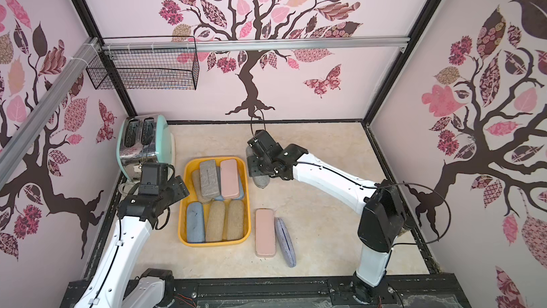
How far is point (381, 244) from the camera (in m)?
0.487
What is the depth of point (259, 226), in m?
0.865
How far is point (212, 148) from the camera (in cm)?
113.3
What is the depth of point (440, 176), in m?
0.834
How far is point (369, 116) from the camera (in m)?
1.229
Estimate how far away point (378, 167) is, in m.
1.075
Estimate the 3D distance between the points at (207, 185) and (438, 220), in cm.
83.2
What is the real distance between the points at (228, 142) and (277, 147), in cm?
51.4
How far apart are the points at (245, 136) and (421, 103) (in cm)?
72.2
